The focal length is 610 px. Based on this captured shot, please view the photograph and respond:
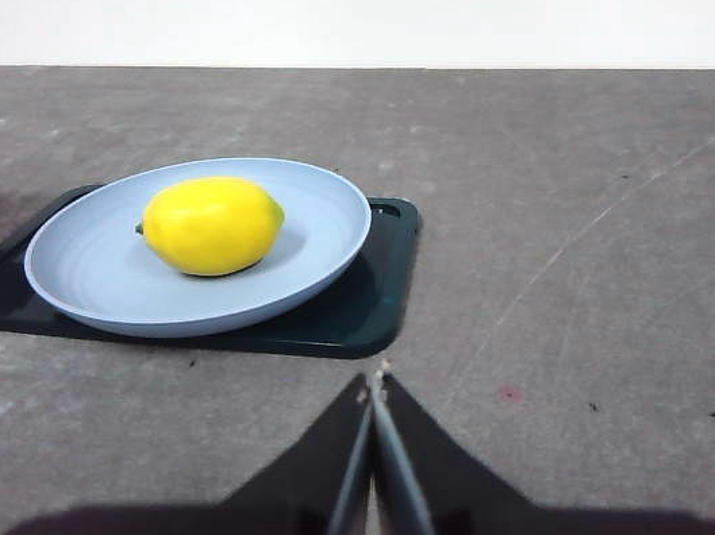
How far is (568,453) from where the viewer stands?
0.840 feet

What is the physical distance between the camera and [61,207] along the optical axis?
1.459ft

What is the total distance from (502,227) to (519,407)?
0.537 ft

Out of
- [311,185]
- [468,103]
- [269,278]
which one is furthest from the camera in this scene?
[468,103]

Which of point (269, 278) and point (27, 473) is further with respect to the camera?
point (269, 278)

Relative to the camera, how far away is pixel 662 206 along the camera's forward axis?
1.396 feet

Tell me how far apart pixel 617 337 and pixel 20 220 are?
0.408m

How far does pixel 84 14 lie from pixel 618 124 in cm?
63.2

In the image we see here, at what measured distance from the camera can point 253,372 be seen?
0.308m

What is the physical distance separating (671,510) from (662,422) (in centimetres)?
4.6

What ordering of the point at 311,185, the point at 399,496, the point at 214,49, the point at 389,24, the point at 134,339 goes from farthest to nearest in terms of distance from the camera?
the point at 214,49, the point at 389,24, the point at 311,185, the point at 134,339, the point at 399,496

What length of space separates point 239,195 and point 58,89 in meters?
0.483

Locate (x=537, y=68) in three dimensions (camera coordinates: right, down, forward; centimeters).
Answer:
(21.0, -23.3, 70.9)

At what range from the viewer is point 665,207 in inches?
16.67

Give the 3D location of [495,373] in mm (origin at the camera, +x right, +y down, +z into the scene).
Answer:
(68, 52, 297)

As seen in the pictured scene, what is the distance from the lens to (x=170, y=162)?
1.723 ft

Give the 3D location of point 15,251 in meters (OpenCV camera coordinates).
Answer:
(-0.221, -0.010, 0.403)

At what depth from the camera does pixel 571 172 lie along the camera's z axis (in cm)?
47.6

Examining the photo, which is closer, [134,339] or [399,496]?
[399,496]

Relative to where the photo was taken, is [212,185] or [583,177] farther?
[583,177]

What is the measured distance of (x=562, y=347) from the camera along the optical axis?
0.311 metres

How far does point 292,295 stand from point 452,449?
21.7 centimetres

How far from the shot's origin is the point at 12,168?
52.7 centimetres
